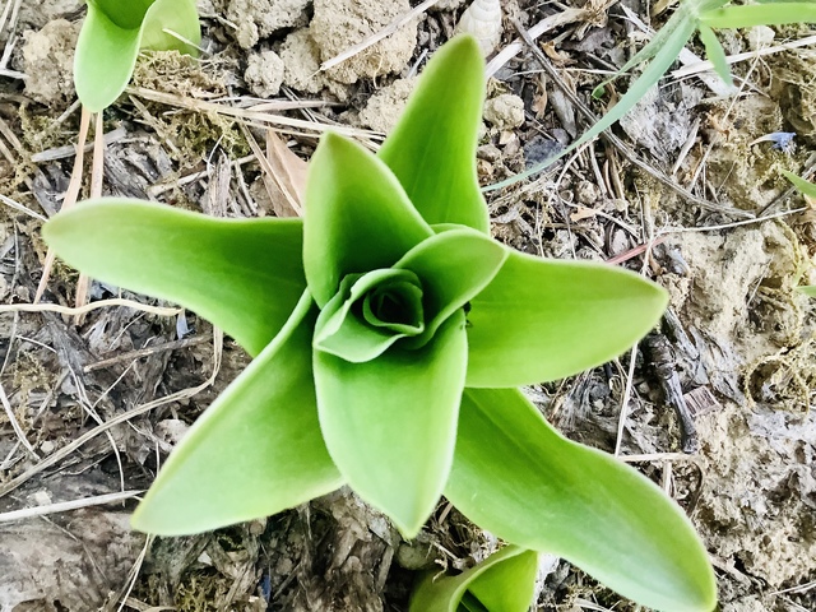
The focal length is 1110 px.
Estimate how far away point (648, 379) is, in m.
0.374
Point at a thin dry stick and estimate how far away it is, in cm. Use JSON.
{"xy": [245, 114], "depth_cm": 35.6}
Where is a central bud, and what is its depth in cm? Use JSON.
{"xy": [371, 314], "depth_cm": 26.8}
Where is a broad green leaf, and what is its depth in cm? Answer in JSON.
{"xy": [190, 262], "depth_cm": 25.4}
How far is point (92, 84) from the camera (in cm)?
31.4
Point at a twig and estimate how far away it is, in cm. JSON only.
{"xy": [619, 140], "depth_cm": 38.6}
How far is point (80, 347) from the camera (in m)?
0.341
